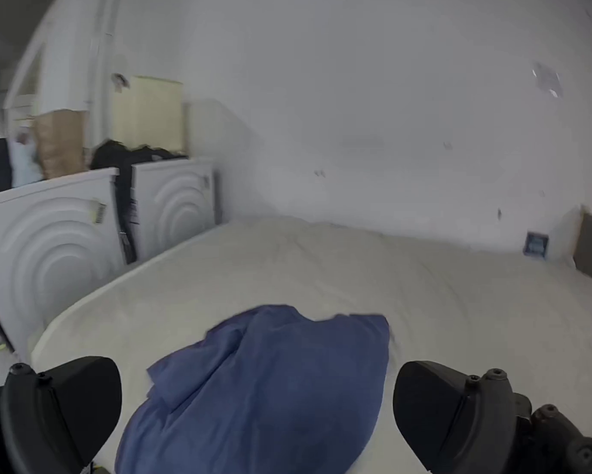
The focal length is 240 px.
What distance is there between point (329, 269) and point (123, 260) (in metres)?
0.786

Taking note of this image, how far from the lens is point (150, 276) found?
629mm

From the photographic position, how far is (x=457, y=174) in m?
1.013

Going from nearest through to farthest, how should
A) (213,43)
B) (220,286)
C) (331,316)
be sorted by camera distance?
(331,316) < (220,286) < (213,43)

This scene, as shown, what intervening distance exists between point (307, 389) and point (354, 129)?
1132 millimetres

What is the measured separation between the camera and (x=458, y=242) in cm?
109.7

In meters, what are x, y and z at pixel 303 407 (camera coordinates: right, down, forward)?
(0.019, 0.252, 0.306)

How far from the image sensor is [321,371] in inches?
14.18

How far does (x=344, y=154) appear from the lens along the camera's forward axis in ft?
3.868

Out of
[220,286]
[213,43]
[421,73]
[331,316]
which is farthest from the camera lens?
[213,43]

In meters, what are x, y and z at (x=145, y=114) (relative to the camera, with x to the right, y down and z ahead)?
(-0.764, -0.654, 1.009)

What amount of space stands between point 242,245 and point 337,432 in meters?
0.704

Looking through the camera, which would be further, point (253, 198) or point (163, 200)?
point (253, 198)

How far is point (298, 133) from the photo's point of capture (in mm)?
1222

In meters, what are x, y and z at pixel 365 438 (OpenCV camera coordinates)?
(0.109, 0.277, 0.260)

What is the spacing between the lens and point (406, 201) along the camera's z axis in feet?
3.739

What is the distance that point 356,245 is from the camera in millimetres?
950

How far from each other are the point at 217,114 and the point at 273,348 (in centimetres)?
140.5

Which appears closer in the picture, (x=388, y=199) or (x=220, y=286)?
(x=220, y=286)

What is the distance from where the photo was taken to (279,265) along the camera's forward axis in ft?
2.462

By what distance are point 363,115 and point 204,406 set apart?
1252 mm

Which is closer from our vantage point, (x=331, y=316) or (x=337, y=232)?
(x=331, y=316)

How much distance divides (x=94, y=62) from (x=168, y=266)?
1680 millimetres
